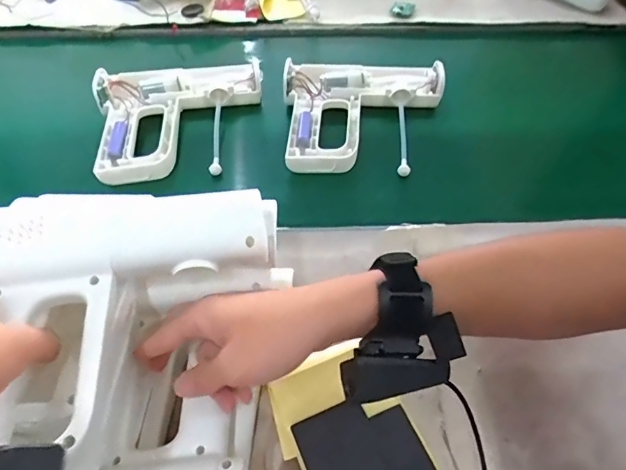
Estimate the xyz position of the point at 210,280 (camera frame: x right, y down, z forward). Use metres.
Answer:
(-0.080, 0.036, 0.361)

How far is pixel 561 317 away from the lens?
1.077ft

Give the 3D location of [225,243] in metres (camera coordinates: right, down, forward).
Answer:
(-0.062, 0.006, 0.326)

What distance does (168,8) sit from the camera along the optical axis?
0.750 meters

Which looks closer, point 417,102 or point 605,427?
point 605,427

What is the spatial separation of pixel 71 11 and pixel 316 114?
1.566 feet

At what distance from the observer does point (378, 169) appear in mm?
554

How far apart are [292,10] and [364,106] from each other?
0.272m

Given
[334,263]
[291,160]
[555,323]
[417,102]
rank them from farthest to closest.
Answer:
[417,102], [291,160], [334,263], [555,323]

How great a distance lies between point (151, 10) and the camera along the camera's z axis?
2.421 feet

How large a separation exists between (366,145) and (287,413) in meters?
0.329

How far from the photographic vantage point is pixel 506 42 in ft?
2.466

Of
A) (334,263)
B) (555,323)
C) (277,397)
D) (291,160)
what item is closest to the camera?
(555,323)

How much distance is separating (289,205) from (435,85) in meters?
0.255

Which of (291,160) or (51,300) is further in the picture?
(291,160)

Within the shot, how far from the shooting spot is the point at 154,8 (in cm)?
74.6

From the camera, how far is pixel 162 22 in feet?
2.355

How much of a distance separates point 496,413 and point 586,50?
66.2cm

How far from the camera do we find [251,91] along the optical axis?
0.619 meters

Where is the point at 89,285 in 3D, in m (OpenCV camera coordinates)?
(-0.148, 0.033, 0.303)

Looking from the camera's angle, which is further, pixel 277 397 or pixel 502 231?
pixel 502 231

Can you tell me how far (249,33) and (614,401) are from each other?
699mm

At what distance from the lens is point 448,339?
301mm
